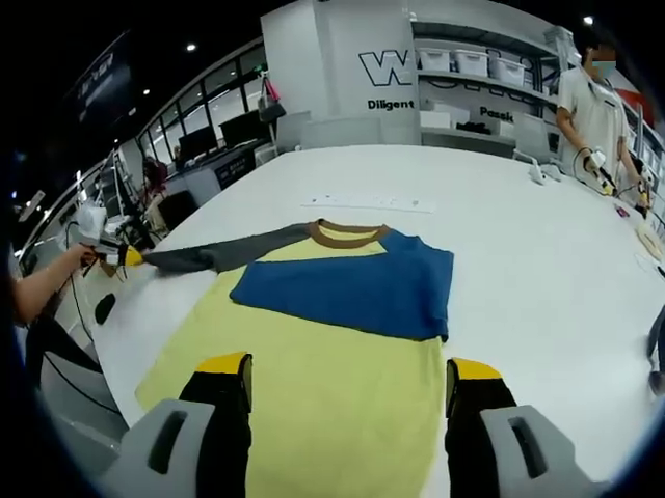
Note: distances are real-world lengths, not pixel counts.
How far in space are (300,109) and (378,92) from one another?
0.909m

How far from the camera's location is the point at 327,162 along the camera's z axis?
75.8cm

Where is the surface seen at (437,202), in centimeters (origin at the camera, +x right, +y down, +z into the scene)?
(19.7, -12.1, 42.3)

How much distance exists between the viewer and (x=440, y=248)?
314 mm

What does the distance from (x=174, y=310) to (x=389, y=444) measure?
14.53 inches

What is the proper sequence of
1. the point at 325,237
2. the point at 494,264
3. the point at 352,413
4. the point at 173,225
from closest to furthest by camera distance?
the point at 352,413 < the point at 494,264 < the point at 325,237 < the point at 173,225

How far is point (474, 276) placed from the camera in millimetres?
261

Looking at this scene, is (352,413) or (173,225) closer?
(352,413)

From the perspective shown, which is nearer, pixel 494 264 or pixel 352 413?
pixel 352 413

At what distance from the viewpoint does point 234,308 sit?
0.272m

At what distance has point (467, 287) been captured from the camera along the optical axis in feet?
0.819

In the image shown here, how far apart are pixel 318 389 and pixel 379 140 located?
1081 millimetres

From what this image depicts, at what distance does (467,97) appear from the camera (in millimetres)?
1617

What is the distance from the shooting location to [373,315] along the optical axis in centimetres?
23.9

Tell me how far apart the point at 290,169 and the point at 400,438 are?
831 mm

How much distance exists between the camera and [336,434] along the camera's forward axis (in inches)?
5.80

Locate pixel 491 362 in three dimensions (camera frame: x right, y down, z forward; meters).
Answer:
(0.152, 0.106, 0.170)
